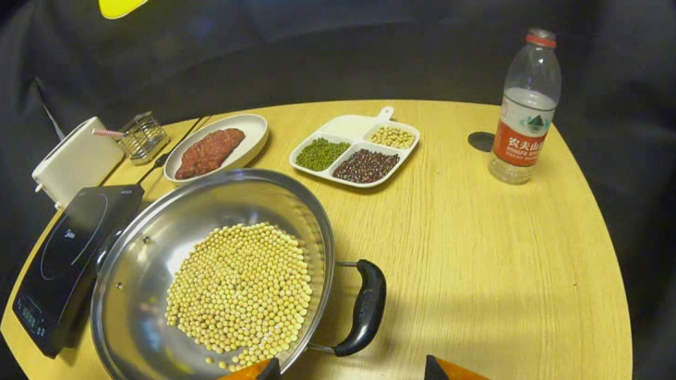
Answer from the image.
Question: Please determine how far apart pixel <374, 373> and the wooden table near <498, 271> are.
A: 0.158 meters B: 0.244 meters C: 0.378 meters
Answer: A

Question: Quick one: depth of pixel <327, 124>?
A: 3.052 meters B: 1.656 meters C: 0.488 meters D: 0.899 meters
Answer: C

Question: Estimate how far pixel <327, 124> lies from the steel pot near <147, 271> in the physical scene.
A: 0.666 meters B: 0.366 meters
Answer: B

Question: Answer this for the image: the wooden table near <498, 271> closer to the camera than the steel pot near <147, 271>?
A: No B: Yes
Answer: B

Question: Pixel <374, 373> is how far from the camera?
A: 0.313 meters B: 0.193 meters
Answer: B

